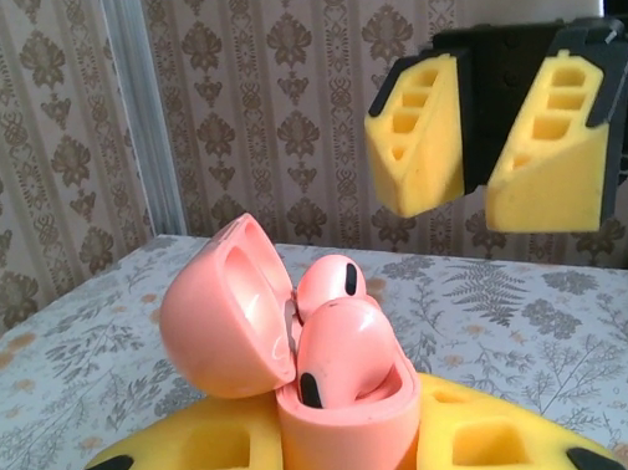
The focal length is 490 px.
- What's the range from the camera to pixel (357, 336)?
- about 7.0 cm
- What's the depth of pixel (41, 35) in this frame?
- about 63.0 cm
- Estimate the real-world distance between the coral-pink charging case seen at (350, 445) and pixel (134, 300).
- about 62.1 cm
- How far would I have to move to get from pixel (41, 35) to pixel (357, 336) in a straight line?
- about 71.7 cm
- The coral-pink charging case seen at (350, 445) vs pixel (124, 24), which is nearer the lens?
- the coral-pink charging case seen at (350, 445)
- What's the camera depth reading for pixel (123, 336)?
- about 55.7 cm
